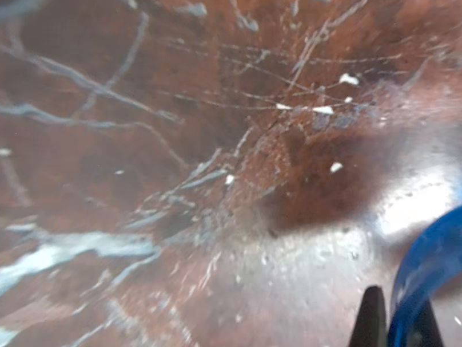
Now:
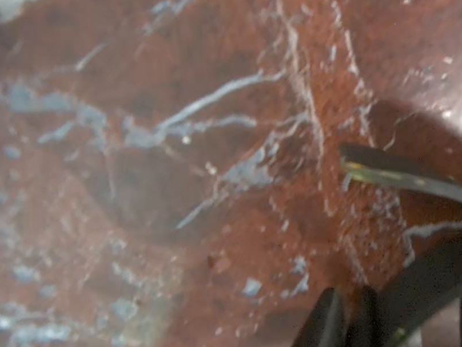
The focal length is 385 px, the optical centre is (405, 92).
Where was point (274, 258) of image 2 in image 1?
out of view
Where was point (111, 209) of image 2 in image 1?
out of view
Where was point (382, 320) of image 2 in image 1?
moved
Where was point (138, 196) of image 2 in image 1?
out of view
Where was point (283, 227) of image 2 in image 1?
out of view
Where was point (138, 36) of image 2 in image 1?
out of view
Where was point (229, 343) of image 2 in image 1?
out of view
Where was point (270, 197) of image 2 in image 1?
out of view
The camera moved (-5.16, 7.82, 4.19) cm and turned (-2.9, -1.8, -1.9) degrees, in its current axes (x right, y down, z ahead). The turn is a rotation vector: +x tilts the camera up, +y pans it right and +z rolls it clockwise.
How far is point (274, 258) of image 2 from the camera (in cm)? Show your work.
Match in image 1: out of view, so can't triangulate
Depth ≈ 9.6 cm
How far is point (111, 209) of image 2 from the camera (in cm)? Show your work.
Match in image 1: out of view, so can't triangulate
Depth ≈ 8.6 cm
